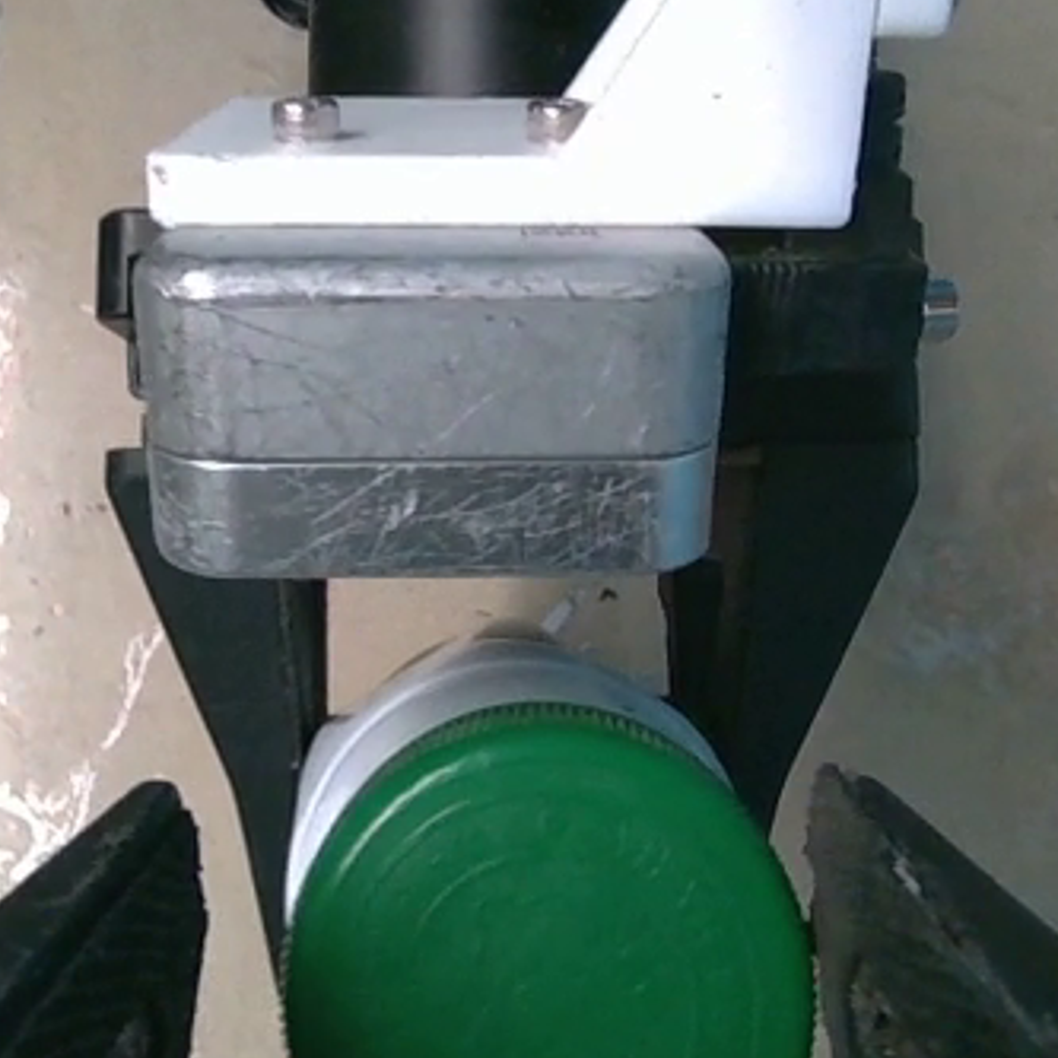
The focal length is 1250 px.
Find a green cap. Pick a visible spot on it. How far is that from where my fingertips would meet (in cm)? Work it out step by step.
Where the fingertips would meet: at (502, 843), depth ≈ 9.6 cm
Green cap: at (551, 980), depth ≈ 9.0 cm
Forward = object depth - fingertip depth = 9.0 - 9.6 = -0.6 cm
Right of the fingertips ≈ 0.3 cm
Down from the fingertips ≈ 0.8 cm
Total distance = √(forward² + right² + down²) = √((-0.6)² + 0.3² + 0.8²) = 1.0 cm
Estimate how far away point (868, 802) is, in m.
0.084
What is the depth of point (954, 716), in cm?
32.1
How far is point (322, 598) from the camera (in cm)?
15.9
